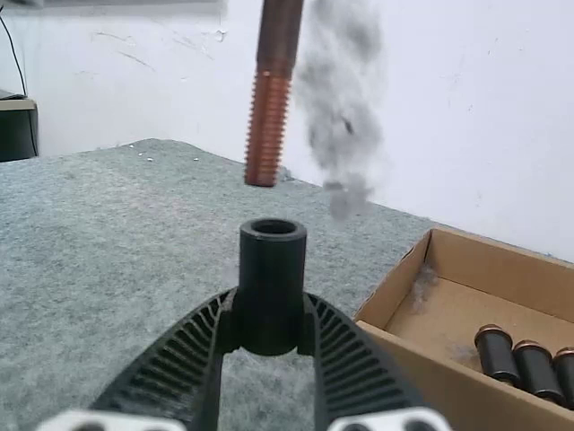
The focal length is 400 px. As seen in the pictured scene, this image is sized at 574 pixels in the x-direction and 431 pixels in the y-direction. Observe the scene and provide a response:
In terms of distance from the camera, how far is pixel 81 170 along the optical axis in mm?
509

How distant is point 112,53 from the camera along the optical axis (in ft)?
2.29

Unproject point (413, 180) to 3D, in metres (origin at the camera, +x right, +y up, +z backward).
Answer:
(0.135, 0.041, -0.463)

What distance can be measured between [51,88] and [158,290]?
0.75 meters

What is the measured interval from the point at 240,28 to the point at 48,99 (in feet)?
1.80

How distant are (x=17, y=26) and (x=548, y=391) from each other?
3.561 ft

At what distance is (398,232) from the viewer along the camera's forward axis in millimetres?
420

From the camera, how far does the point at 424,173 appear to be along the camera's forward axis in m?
0.46

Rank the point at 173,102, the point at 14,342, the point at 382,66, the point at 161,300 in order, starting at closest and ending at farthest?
the point at 14,342 < the point at 161,300 < the point at 382,66 < the point at 173,102

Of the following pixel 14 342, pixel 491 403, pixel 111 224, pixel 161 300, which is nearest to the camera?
pixel 491 403

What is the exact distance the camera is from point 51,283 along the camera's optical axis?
0.955 ft

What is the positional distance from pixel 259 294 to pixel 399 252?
290 millimetres

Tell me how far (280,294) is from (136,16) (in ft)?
2.21

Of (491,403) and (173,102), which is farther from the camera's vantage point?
(173,102)

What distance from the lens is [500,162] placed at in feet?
1.35

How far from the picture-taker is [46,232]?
35.7 cm

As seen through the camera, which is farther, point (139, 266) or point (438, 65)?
point (438, 65)

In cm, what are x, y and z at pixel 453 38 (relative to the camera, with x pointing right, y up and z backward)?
(15.7, 17.7, -40.4)

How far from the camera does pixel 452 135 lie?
1.407ft

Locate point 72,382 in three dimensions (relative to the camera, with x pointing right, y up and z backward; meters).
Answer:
(-0.118, -0.087, -0.214)

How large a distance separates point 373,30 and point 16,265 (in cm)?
40.7

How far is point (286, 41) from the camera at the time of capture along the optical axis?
0.10m

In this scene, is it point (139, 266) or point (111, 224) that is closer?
point (139, 266)
